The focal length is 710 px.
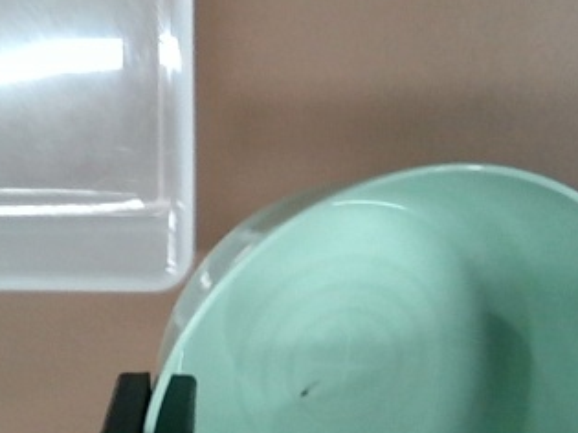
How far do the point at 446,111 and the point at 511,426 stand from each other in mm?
205

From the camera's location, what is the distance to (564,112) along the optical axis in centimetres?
37.8

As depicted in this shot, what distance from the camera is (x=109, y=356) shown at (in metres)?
0.37

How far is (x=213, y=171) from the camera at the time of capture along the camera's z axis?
0.36 m

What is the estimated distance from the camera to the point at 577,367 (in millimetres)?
186

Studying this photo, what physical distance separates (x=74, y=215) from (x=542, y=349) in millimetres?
242

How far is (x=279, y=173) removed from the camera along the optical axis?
0.37 meters

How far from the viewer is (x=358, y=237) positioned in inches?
7.74

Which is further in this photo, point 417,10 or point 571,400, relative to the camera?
point 417,10

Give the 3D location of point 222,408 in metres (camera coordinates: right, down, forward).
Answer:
(-0.018, 0.051, 0.192)

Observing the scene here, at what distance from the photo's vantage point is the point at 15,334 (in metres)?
0.36

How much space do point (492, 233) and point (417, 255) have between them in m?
0.02

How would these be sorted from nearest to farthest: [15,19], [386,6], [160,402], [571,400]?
1. [160,402]
2. [571,400]
3. [15,19]
4. [386,6]

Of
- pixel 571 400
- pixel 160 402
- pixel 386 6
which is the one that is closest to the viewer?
pixel 160 402

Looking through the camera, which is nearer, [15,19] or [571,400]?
[571,400]

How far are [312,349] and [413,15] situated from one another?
0.712 ft

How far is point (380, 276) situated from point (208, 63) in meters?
0.19

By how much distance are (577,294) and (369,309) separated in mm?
52

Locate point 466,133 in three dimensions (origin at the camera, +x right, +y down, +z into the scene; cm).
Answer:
(8.9, -4.3, 37.4)

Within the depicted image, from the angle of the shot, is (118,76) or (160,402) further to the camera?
(118,76)

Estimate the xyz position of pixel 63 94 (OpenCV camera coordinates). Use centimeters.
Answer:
(-11.3, -6.1, 34.5)

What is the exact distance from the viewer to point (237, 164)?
14.28 inches

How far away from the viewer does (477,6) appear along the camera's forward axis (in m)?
0.36
